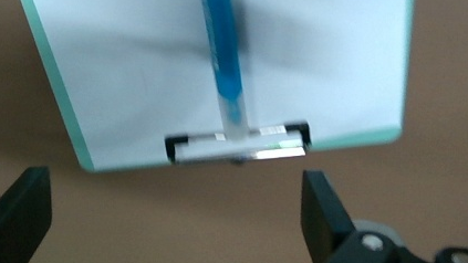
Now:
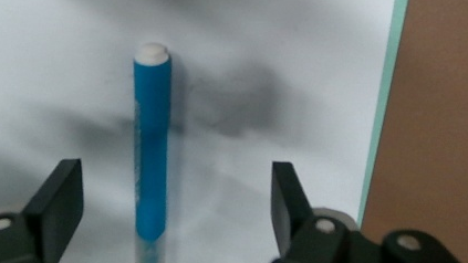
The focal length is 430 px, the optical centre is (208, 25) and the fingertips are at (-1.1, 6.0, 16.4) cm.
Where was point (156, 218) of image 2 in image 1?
[233, 80]
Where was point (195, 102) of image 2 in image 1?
out of view
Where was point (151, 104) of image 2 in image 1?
out of view
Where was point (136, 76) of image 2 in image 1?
out of view
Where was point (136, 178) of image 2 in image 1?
[211, 47]
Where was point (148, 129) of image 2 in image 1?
[215, 3]
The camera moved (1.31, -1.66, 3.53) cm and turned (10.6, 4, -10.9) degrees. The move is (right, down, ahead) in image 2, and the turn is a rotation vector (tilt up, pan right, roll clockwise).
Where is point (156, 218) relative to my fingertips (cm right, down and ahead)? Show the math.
Match in image 1: (233, 80)
Lens distortion: small
With the camera's turn undone = (233, 80) rotated by (-10.6, -4, 10.9) degrees = (184, 164)
Shift in y = 164 - 218 = -54 px
Pixels from centre = 164 - 25 = 139 px
Depth = (focal length · move down - pixels from centre · move ahead) / shift = (430 · (-1.66) - 139 · 3.53) / (-54) = (-713.8 - 490.67) / (-54) = -1204.47 / (-54) = 22.3 cm
Right of the camera = (x - centre x) · depth / focal length = (156 - 208) · 22.3 / 430 = -2.7 cm
Down from the camera = (y - centre y) · depth / focal length = (218 - 25) · 22.3 / 430 = 10.0 cm
From the fingertips = (right, down, depth) - fingertips = (-2.7, 10.0, 22.3) - (-1.1, 6.0, 16.4) = (-1.6, 4.0, 5.9) cm
Would the fingertips close on that exact spot? no
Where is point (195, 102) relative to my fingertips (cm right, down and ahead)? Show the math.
Match in image 1: out of view, so can't triangulate
Depth ≈ 20.5 cm
Right of the camera = (x - centre x) · depth / focal length = (195 - 208) · 20.5 / 430 = -0.6 cm
Down from the camera = (y - centre y) · depth / focal length = (102 - 25) · 20.5 / 430 = 3.7 cm
From the fingertips = (right, down, depth) - fingertips = (-0.6, 3.7, 20.5) - (-1.1, 6.0, 16.4) = (0.5, -2.3, 4.1) cm
Would the fingertips close on that exact spot? no
